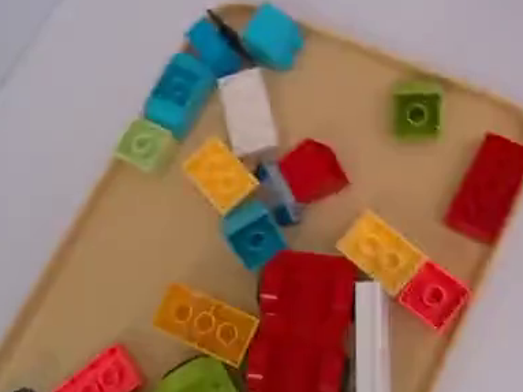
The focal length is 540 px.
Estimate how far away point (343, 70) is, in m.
0.393
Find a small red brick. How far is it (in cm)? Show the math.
Location: (433, 294)
Edges: (411, 278), (458, 313)
Apparent size = √((458 - 411)² + (313 - 278)²) = 59 px
Real size ≈ 3.4 cm
Distance = focal length · real size / apparent size = 540 · 3.4 / 59 = 31.1 cm
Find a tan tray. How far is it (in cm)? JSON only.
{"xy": [161, 252], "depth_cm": 37.5}
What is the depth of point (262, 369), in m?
0.315
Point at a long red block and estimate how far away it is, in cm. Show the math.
Location: (489, 185)
Edges: (467, 235), (511, 141)
Apparent size = √((511 - 467)² + (235 - 141)²) = 104 px
Real size ≈ 6.6 cm
Distance = focal length · real size / apparent size = 540 · 6.6 / 104 = 34.3 cm
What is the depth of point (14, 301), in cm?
38.7
